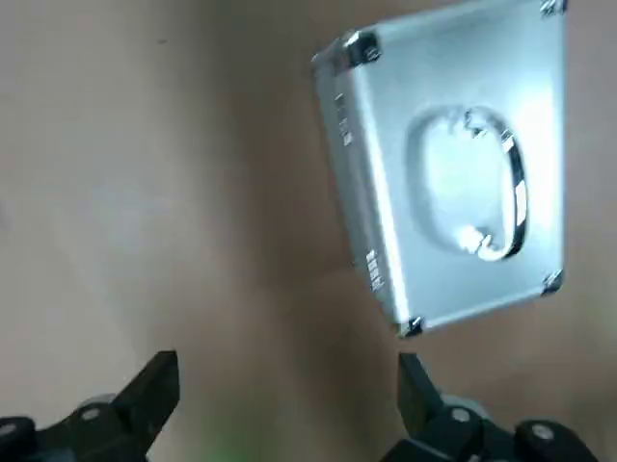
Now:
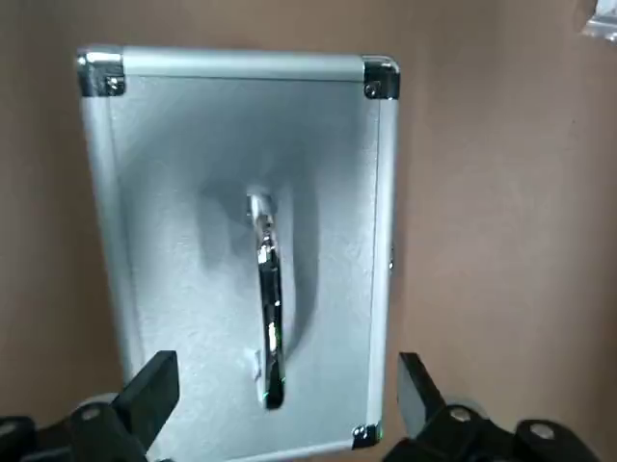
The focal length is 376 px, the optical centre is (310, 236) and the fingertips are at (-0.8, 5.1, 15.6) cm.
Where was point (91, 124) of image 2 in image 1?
[356, 86]
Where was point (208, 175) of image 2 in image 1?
[435, 102]
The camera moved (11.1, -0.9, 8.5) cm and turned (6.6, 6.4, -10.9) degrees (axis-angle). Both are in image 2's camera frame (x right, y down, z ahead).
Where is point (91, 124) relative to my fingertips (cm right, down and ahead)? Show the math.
Same point in image 1: (356, 86)
Lens distortion: small
With the camera's turn undone = (356, 86) rotated by (-6.6, -6.4, 10.9) degrees = (335, 142)
Disparity in x = 335 - 91 = 244 px
Pixels from centre = 335 - 310 = 25 px
Depth = (focal length × move right - pixels from centre × move ahead) / disparity = (376 × 11.1 - 25 × 8.5) / 244 = (4173.6 - 212.5) / 244 = 3961.1 / 244 = 16.2 cm
Right of the camera ≈ -9.6 cm
Down from the camera ≈ -4.9 cm
Offset = (right, down, depth) - fingertips = (-9.6, -4.9, 16.2) - (-0.8, 5.1, 15.6) = (-8.8, -10.0, 0.6) cm
Between the fingers? no
